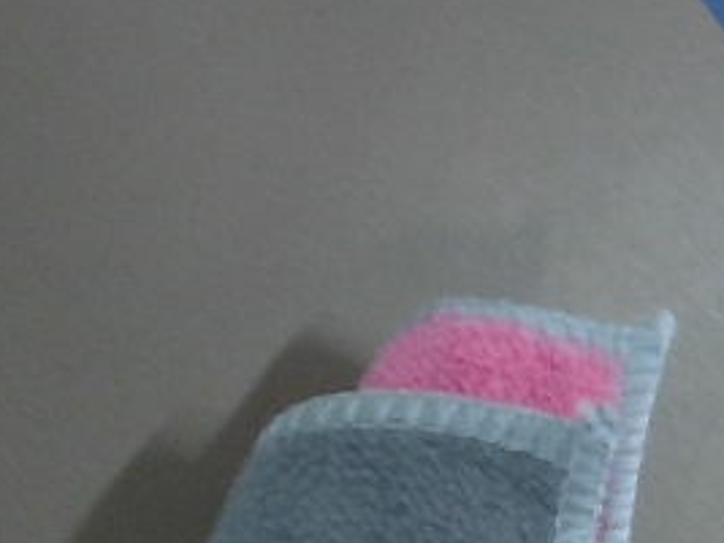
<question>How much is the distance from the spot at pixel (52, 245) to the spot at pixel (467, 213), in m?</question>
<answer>0.069</answer>
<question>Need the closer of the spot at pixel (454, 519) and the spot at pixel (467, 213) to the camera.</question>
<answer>spot at pixel (454, 519)</answer>
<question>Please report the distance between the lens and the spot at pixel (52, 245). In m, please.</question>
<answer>0.190</answer>
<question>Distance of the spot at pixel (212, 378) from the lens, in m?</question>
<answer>0.195</answer>
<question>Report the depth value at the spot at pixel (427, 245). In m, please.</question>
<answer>0.213</answer>
